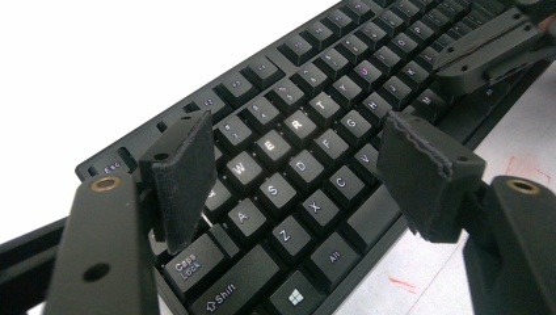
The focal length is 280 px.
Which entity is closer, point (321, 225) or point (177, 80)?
point (321, 225)

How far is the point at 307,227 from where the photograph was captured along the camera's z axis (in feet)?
0.431

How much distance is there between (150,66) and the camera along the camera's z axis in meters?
0.185

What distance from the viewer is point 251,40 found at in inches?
7.93

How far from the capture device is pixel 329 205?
13.4cm

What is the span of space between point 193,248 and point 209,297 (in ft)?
0.068

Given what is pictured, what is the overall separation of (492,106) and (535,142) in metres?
0.045

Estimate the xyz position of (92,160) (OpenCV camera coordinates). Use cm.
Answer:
(-8.9, 0.2, 13.6)

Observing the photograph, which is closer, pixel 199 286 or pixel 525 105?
pixel 199 286

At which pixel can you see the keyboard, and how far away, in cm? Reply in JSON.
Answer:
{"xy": [308, 141], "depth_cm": 14.9}

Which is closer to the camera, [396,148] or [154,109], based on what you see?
[396,148]

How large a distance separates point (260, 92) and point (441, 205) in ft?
0.375

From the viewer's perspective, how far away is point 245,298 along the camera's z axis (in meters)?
0.115

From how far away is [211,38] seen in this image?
0.199 metres

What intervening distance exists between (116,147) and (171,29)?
0.344ft

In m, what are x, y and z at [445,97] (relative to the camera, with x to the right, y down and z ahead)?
(0.100, -0.035, 0.167)

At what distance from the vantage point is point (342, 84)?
16.2cm

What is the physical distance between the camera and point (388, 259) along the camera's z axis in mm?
143
